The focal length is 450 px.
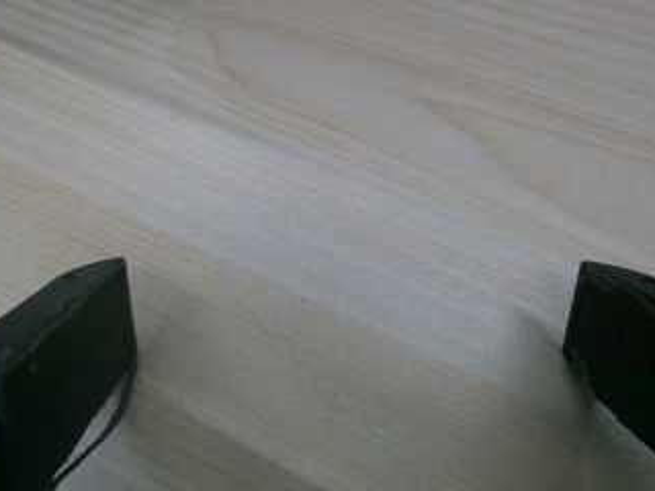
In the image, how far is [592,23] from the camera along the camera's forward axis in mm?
150

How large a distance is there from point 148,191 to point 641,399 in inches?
4.35

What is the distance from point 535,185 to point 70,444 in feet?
0.384

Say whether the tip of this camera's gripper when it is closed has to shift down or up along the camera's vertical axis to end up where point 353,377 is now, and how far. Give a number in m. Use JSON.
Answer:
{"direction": "down", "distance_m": 0.022}

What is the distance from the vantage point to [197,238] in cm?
10.8

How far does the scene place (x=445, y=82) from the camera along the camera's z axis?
0.443ft

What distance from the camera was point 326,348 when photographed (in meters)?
0.097

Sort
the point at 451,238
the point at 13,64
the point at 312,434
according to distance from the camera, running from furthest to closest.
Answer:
the point at 13,64
the point at 451,238
the point at 312,434

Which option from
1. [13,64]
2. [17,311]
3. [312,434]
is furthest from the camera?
[13,64]

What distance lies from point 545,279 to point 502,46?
0.080 meters

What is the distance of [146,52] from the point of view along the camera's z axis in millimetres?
137

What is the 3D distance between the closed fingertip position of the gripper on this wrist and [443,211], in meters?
0.029

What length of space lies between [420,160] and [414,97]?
0.92 inches

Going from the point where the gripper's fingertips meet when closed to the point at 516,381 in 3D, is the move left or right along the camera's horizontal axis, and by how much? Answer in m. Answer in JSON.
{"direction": "right", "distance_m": 0.036}

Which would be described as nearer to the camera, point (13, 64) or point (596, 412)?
point (596, 412)

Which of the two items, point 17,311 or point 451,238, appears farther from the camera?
point 451,238

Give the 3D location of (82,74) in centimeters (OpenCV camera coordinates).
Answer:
(-7.5, -5.2, 13.2)

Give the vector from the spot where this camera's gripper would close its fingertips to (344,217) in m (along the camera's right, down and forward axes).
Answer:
(0.000, -0.013, 0.000)

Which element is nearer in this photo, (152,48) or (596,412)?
(596,412)

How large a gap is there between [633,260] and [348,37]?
4.04 inches

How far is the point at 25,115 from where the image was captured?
124mm

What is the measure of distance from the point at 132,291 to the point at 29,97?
0.075m

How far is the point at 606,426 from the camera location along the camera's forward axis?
92mm

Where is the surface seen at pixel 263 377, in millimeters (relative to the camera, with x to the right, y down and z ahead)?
(-14, 28, 94)

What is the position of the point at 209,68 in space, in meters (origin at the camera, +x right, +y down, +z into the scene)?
(-0.036, -0.054, 0.135)

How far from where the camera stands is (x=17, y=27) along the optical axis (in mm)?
141

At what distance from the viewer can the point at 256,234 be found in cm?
10.9
